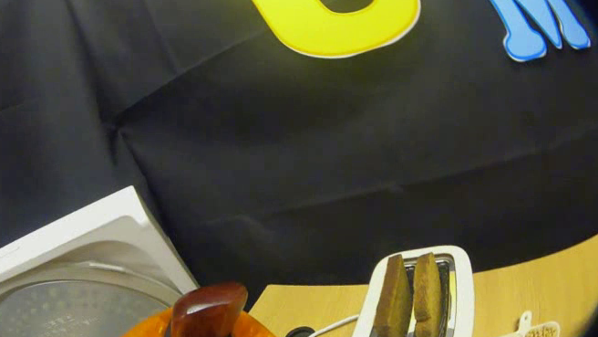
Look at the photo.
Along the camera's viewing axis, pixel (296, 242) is 604 millimetres out.
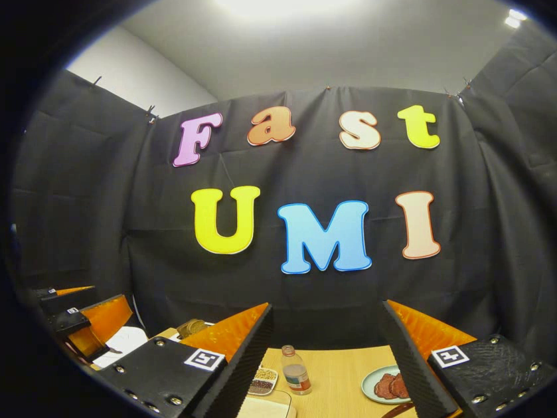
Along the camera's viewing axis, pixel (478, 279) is 543 millimetres out.
